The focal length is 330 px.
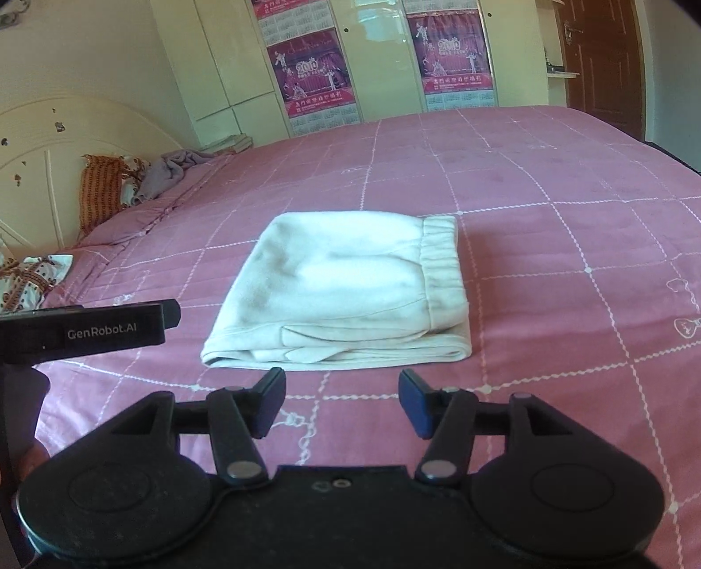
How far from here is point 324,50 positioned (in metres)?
1.402

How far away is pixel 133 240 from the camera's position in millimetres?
760

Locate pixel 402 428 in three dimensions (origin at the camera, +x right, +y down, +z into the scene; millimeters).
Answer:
(41, 113, 242)

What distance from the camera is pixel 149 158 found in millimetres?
1293

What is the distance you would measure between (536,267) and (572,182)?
25.9cm

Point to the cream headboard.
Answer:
[36, 147]

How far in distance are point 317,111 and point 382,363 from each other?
5.536 feet

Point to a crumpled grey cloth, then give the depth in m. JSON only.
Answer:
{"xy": [169, 172], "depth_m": 1.113}

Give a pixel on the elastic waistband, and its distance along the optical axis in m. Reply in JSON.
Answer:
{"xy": [439, 262], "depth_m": 0.318}

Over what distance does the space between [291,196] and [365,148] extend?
0.324m

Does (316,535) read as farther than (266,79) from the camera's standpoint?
No

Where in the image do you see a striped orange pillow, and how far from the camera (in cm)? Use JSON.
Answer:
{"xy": [100, 191], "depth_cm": 92.5}

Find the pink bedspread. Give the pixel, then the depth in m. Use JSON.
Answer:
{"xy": [549, 227], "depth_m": 0.394}

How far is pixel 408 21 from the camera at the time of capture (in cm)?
126.1

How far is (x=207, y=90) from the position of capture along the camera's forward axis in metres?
1.558

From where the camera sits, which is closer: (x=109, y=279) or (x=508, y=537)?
(x=508, y=537)

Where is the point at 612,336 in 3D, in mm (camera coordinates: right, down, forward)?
(258, 48, 247)

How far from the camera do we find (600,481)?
42 millimetres

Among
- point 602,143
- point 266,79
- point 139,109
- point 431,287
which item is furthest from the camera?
point 266,79

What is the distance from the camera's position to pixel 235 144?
1593mm

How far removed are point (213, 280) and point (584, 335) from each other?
51.2 centimetres

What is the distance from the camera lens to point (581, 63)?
58.52 inches
